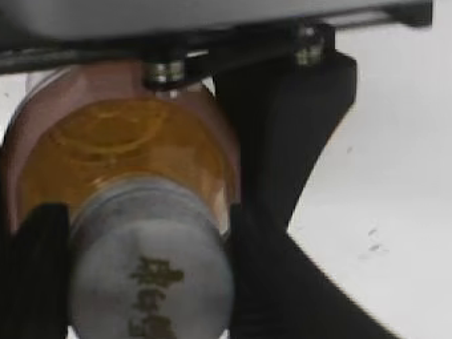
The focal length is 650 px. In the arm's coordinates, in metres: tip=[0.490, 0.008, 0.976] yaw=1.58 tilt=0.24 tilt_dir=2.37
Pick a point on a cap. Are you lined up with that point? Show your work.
Cap: at (152, 285)
Going straight down, the gripper lands at: (152, 257)
Offset right in the image ≈ -0.004 m
Offset up in the image ≈ 0.003 m
Image right, in the arm's axes = (cos(yaw), sin(yaw)) = (cos(1.58), sin(1.58)) = (-0.009, 1.000)
Image up, in the arm's axes = (-sin(yaw), cos(yaw)) = (-1.000, -0.009)
Move = offset right * image right + offset up * image up = -0.004 * (-0.009, 1.000) + 0.003 * (-1.000, -0.009) = (-0.003, -0.004) m
Goal = tip + move = (0.490, 0.008) + (-0.003, -0.004) = (0.487, 0.004) m
Distance to move = sqrt((-0.003)^2 + (-0.004)^2) = 0.005 m
Lined up (within 0.02 m)? 0.005 < 0.02, so yes
